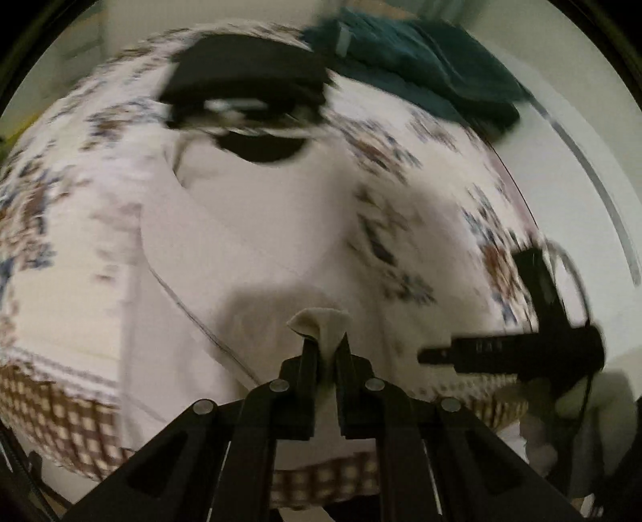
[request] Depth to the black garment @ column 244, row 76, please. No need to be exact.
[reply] 0.26 m
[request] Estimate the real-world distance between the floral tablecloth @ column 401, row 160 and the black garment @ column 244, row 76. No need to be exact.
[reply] 0.34 m
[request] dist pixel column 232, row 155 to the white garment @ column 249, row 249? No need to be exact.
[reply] 0.17 m
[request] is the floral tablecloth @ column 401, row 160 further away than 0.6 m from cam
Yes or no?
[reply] No
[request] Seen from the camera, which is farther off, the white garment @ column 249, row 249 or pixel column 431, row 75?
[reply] Pixel column 431, row 75
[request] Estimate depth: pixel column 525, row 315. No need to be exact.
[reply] 0.39 m
